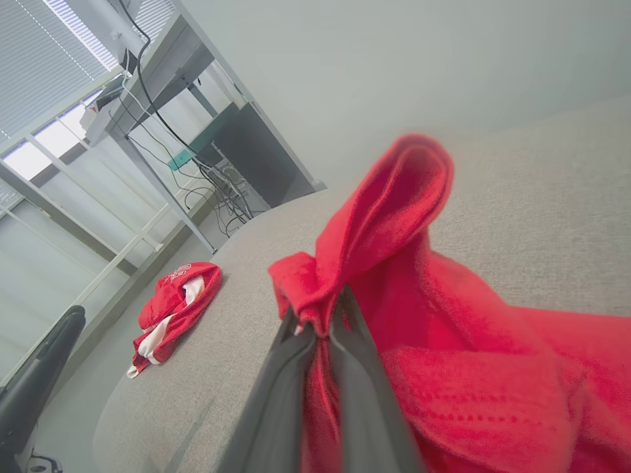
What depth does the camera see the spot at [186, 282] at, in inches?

18.5 inches

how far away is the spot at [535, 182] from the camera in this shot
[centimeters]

25.1 centimeters

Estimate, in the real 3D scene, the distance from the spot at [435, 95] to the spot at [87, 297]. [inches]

98.1 inches

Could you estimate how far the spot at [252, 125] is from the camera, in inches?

71.2 inches

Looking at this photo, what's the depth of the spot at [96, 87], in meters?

2.433 meters

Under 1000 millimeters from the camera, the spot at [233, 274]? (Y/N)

Y

